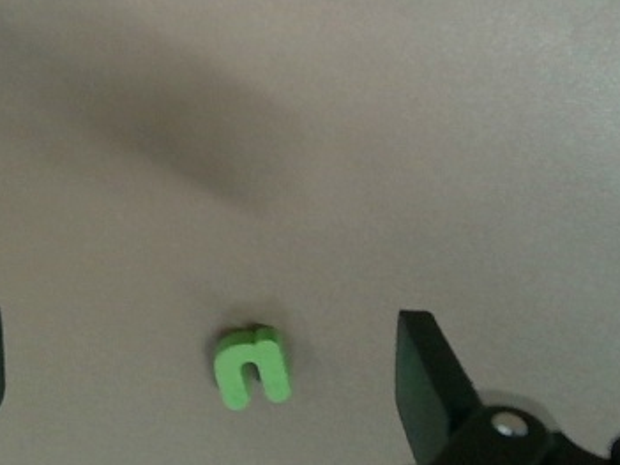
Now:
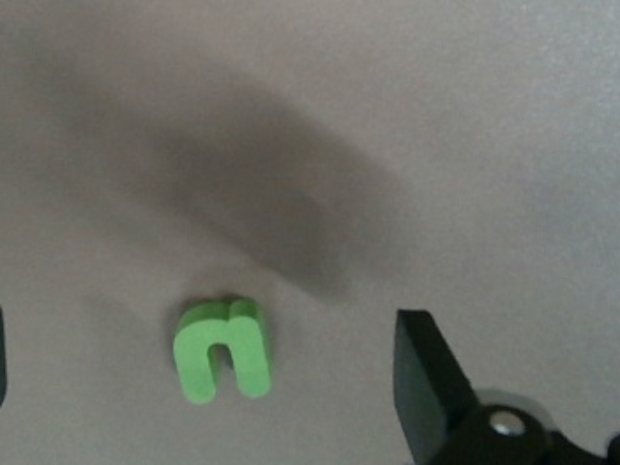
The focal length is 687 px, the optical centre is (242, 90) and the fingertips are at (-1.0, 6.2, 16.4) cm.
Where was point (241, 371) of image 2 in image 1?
[267, 382]
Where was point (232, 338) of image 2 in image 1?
[259, 357]
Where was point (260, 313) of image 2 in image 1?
[278, 336]
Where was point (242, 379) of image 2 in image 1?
[268, 388]
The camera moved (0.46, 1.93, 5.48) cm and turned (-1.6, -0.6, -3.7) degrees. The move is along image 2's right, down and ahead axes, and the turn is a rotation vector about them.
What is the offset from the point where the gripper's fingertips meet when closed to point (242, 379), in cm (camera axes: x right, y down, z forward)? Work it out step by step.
Match in image 1: (268, 388)
Lens distortion: small
With the camera's turn undone = (268, 388) rotated by (1.6, 0.6, 3.7) degrees = (256, 367)
Parallax in x = 256 - 242 = 14 px
Pixels from centre = 256 - 242 = 14 px
Depth = (focal length × move right - pixels from centre × move ahead) / parallax = (687 × 0.46 - 14 × 5.48) / 14 = (316.02 - 76.72) / 14 = 239.3 / 14 = 17.1 cm
Right of the camera = (x - centre x) × depth / focal length = (242 - 242) × 17.1 / 687 = 0.0 cm
Down from the camera = (y - centre y) × depth / focal length = (379 - 90) × 17.1 / 687 = 7.2 cm
Offset = (right, down, depth) - fingertips = (0.0, 7.2, 17.1) - (-1.0, 6.2, 16.4) = (1.0, 1.0, 0.7) cm
Between the fingers? maybe
